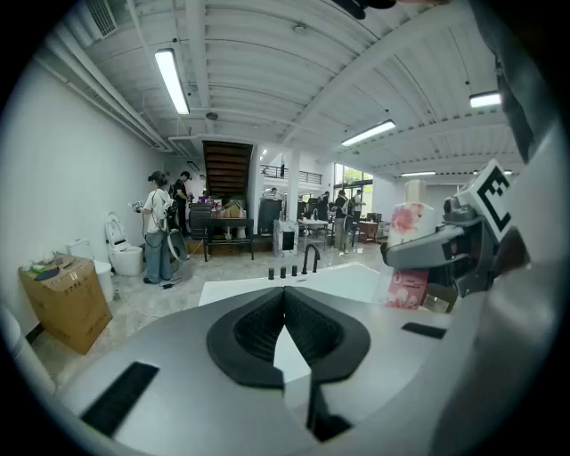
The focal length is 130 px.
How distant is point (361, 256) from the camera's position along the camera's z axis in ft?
9.84

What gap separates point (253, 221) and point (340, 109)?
2515 mm

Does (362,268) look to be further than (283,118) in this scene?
No

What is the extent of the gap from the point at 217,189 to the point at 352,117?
13.267 feet

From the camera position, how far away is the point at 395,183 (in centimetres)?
466.8

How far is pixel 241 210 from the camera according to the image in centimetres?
269.3

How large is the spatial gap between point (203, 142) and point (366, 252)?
192.96 inches

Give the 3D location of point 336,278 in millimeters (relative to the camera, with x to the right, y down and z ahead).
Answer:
(459, 476, 1120)

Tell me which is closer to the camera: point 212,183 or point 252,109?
point 252,109

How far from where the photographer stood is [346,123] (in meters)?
2.08

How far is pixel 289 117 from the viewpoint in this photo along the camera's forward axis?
6.767 ft

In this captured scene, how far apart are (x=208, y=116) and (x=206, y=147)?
146.4cm

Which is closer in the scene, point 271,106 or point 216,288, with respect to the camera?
point 216,288

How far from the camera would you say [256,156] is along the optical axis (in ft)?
9.99

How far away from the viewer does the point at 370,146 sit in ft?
8.92

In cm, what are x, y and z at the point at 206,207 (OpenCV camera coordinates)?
(-166.9, -37.3, 259.4)

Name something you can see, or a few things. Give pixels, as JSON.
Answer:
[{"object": "bottle", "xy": [411, 234]}]

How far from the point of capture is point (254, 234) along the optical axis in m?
3.21
